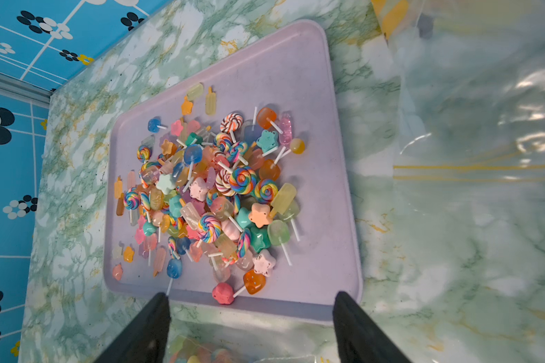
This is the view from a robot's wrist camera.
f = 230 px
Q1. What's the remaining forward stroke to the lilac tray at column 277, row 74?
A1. roughly 214 mm

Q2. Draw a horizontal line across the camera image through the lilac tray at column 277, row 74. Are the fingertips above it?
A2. no

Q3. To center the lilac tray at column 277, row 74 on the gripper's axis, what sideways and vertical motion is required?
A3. right by 34 mm / up by 64 mm

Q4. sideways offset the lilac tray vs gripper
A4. right by 34 mm

